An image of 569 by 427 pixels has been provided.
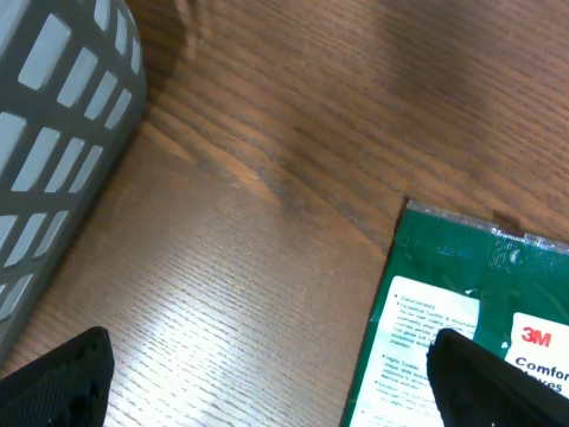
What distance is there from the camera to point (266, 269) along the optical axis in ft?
0.76

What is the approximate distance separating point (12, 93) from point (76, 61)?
0.03m

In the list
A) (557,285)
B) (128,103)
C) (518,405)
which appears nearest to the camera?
(518,405)

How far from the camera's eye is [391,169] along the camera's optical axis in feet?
0.77

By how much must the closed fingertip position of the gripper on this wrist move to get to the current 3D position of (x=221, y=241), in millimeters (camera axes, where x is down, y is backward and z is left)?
(-17, -138, 34)

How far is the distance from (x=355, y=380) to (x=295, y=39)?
0.681 ft

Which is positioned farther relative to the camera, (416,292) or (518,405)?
(416,292)

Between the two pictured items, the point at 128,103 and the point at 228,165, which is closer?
the point at 128,103

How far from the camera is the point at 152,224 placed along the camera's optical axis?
0.766 ft

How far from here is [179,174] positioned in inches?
9.23

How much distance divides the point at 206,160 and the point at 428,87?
142 millimetres

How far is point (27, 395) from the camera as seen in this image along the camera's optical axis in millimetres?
64

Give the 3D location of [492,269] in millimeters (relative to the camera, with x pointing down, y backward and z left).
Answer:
(32, -224, -119)

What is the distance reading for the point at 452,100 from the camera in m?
0.23

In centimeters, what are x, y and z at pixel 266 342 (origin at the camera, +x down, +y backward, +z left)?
(7.7, -23.1, 1.1)

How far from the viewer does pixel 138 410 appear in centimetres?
23.0

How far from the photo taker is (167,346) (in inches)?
9.11

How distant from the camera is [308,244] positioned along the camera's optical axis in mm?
233

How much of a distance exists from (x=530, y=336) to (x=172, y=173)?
22.6cm

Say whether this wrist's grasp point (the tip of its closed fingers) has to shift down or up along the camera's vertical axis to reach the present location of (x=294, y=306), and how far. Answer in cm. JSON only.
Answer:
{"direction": "down", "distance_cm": 2.2}

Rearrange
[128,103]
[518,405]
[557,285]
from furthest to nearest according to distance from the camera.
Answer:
[557,285] → [128,103] → [518,405]

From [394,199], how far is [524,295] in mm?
89

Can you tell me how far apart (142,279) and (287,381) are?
4.23 inches

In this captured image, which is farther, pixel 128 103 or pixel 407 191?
pixel 407 191

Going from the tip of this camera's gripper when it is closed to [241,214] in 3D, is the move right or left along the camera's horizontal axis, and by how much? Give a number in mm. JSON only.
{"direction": "left", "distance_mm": 21}

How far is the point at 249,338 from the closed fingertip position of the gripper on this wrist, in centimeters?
14.4

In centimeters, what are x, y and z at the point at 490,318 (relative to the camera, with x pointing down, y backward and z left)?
(5.9, -22.0, -11.5)
